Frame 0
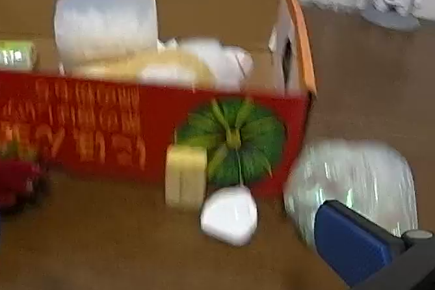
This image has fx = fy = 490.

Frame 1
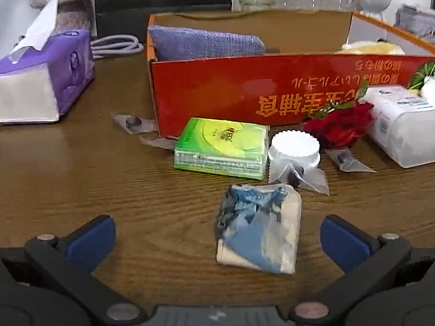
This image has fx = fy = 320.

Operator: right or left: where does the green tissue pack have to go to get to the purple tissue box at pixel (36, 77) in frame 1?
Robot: left
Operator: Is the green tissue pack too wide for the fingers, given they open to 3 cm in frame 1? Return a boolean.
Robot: true
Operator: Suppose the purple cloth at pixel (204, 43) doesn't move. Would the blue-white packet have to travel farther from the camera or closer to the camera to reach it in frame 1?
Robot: farther
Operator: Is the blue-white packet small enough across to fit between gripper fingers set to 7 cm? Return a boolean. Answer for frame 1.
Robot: true
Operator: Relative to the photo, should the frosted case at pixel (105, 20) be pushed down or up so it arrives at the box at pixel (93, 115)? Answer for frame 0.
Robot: down
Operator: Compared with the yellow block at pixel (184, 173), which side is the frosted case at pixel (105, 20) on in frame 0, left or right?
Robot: left
